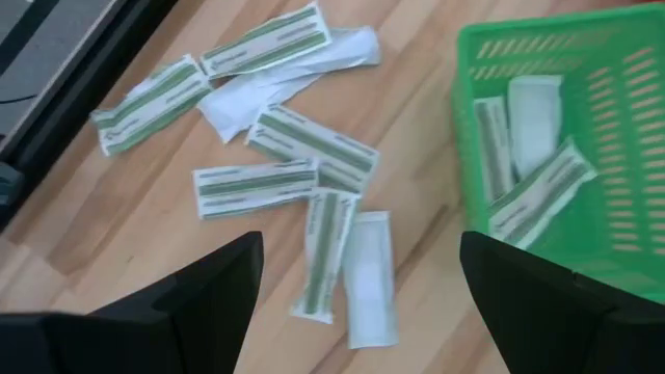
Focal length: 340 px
Prompt: Pick the one farther from the gripper's fingertips: the bandage strip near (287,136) or the long white strip packet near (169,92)?
Response: the long white strip packet

Prompt: Quick one: is the gripper right or left of the green basket near (601,47) in the frame?
Response: left

Prompt: To get the green basket near (601,47) onto the bandage strip, is the required image direction down or up?
Response: down

Prompt: After a forward step of 20 cm, would the gripper's fingertips sit beyond the green basket near (601,47)?
Response: yes

